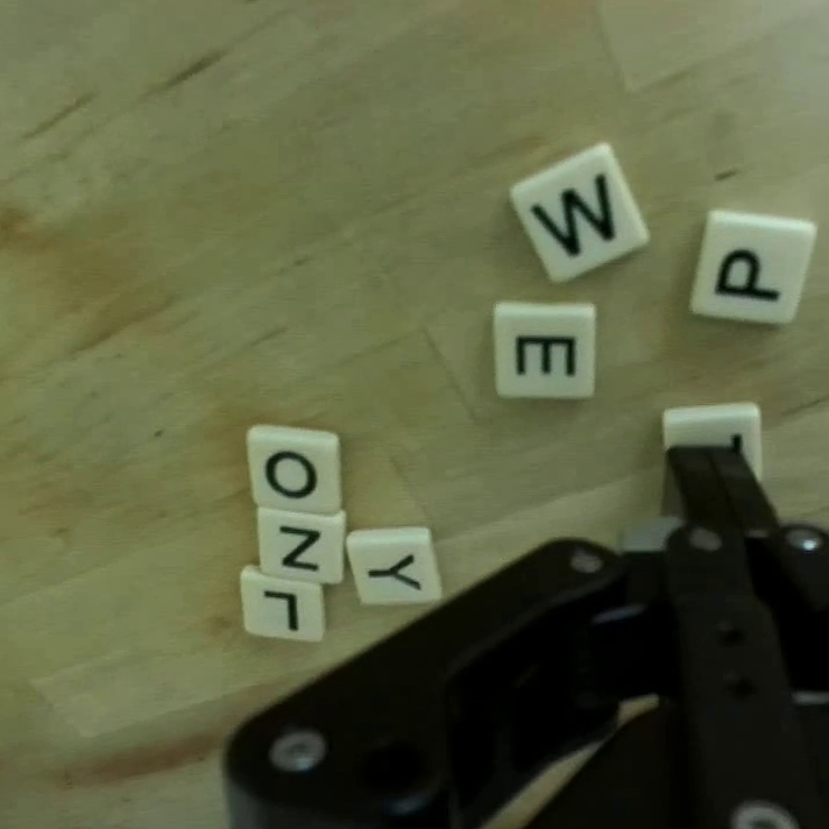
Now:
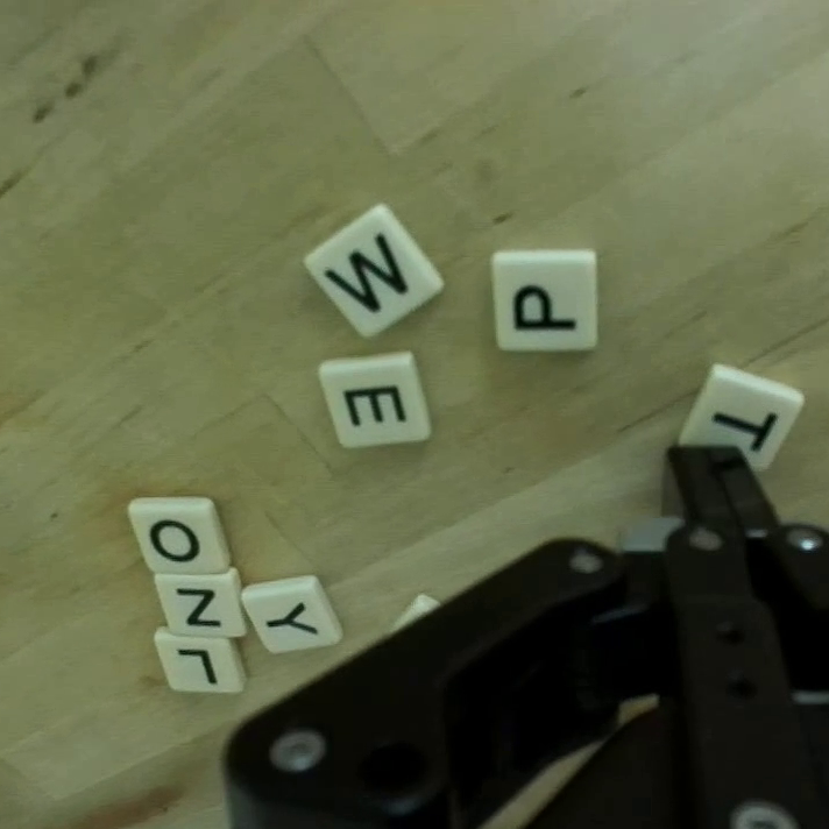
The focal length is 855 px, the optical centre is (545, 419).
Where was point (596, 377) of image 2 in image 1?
[777, 354]
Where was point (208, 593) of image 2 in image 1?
[314, 534]
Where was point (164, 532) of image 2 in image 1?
[282, 464]
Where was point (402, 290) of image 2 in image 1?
[608, 237]
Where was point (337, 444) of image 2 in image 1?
[491, 391]
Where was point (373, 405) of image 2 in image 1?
[543, 355]
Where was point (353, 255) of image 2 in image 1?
[566, 193]
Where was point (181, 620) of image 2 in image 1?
[276, 559]
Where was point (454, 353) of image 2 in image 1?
[638, 310]
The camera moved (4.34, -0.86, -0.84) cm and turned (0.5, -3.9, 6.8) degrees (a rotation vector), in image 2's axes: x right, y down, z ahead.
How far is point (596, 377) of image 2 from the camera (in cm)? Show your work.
Same point in image 1: (777, 354)
Lens distortion: small
Without the rotation = (777, 354) rotated by (-0.5, 3.9, -6.8) degrees = (831, 329)
Disparity in x = 831 − 596 = 235 px
Pixels from centre = 831 − 545 = 286 px
Depth = (focal length × move right − pixels from centre × move ahead) ÷ disparity = (855 × 4.34 − 286 × (-0.84)) ÷ 235 = (3710.7 − (-240.24)) ÷ 235 = 3950.94 ÷ 235 = 16.8 cm
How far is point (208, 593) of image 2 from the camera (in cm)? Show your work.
Same point in image 1: (314, 534)
Lens distortion: small
Without the rotation = (314, 534) rotated by (-0.5, 3.9, -6.8) degrees = (390, 563)
Disparity in x = 390 − 208 = 182 px
Pixels from centre = 390 − 545 = -155 px
Depth = (focal length × move right − pixels from centre × move ahead) ÷ disparity = (855 × 4.34 − (-155) × (-0.84)) ÷ 182 = (3710.7 − 130.2) ÷ 182 = 3580.5 ÷ 182 = 19.7 cm
